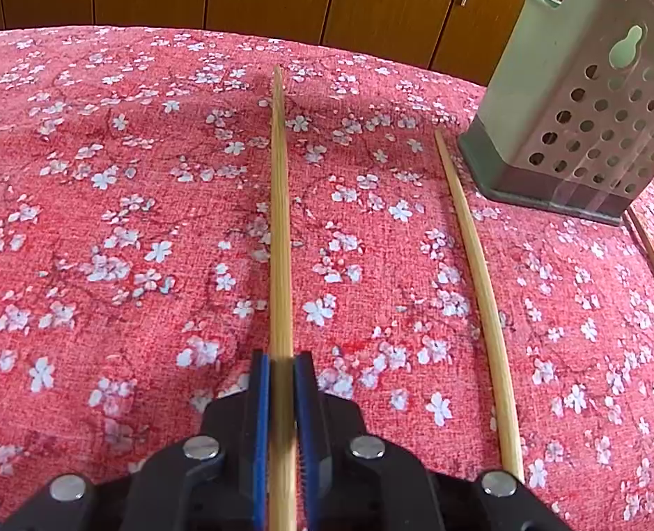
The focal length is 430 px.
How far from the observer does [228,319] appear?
0.456 feet

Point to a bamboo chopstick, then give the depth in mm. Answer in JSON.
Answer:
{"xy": [280, 226], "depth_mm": 164}

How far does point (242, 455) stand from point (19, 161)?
173 mm

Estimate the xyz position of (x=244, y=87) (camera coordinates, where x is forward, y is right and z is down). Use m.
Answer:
(0.234, -0.046, -0.105)

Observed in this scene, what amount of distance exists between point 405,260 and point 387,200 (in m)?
0.036

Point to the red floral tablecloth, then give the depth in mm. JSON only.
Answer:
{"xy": [1, 296], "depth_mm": 118}

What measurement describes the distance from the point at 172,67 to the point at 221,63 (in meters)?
0.032

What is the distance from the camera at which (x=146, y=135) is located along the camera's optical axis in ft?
0.615

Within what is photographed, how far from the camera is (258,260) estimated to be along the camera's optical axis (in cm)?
15.7

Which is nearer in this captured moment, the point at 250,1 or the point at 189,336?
the point at 189,336

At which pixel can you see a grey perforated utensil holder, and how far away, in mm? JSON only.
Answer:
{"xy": [600, 115], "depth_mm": 181}

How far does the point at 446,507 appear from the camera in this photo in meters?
0.071

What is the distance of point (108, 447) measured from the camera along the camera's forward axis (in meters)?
0.102

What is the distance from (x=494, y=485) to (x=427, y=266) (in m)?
0.116

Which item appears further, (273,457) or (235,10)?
(235,10)

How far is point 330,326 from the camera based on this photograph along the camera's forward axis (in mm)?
148

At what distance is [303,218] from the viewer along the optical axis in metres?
0.177

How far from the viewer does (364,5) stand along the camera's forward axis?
1.179m

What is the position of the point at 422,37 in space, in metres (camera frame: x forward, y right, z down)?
(1.271, 0.339, -0.757)

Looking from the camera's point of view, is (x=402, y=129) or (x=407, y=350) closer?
(x=407, y=350)
